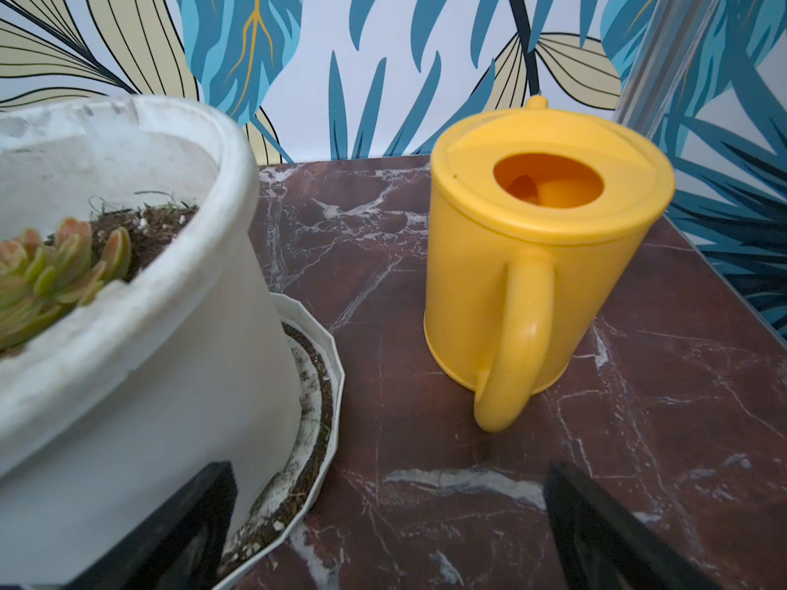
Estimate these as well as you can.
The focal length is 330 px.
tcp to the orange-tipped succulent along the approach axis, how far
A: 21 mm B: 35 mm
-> B: 35 mm
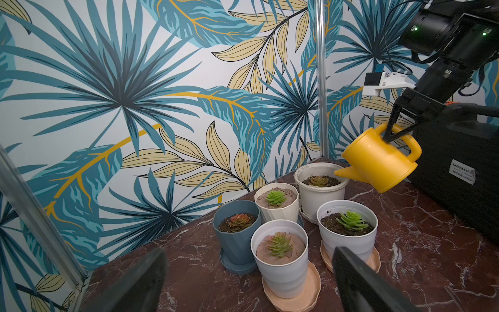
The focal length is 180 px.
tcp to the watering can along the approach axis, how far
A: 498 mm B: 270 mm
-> B: 270 mm
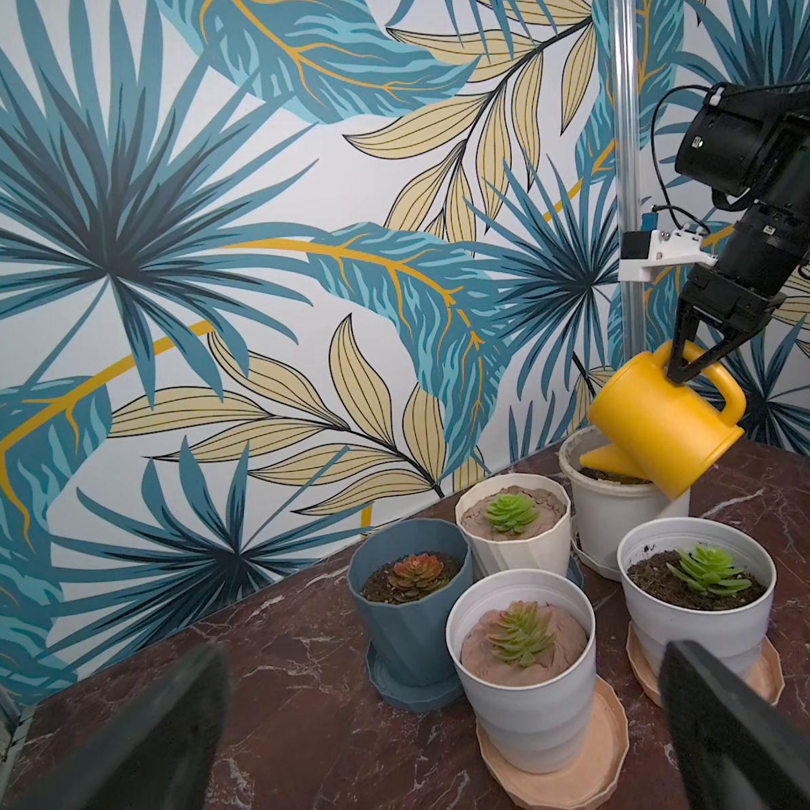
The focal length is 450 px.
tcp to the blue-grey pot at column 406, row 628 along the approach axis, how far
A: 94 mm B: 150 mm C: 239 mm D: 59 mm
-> C: 239 mm
